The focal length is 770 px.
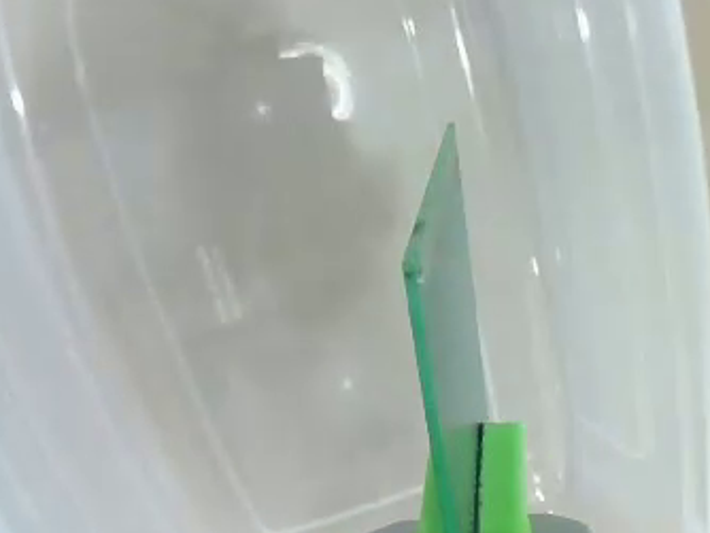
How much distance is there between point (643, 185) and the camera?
8.50 inches

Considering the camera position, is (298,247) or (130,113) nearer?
(130,113)

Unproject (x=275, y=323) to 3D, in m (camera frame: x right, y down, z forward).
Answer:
(-0.031, 0.022, 0.299)

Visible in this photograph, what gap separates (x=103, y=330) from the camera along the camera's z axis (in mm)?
288

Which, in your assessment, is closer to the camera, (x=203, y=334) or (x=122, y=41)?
(x=122, y=41)

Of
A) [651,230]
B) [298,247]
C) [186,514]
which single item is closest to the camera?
[651,230]

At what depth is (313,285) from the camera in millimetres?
296

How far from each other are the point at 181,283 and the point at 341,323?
6.4 centimetres

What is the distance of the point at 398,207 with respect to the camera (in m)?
0.292

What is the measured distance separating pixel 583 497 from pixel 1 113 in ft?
0.978

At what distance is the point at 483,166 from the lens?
0.958ft

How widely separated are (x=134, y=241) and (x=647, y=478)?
0.708ft

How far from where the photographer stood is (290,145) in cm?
27.8

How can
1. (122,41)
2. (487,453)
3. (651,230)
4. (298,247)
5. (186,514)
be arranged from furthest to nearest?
(186,514)
(298,247)
(122,41)
(651,230)
(487,453)

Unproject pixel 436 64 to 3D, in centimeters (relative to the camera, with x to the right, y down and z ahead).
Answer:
(2.9, -7.5, 27.7)

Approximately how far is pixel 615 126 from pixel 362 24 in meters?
0.101

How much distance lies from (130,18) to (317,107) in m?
0.075

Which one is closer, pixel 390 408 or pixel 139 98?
pixel 139 98

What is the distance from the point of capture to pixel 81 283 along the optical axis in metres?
0.281

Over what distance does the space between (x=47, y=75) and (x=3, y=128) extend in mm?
26

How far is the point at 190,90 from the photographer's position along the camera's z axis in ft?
0.874

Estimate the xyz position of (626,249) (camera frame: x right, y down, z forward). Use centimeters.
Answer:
(8.9, -0.6, 24.3)

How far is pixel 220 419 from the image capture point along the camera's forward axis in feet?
1.008
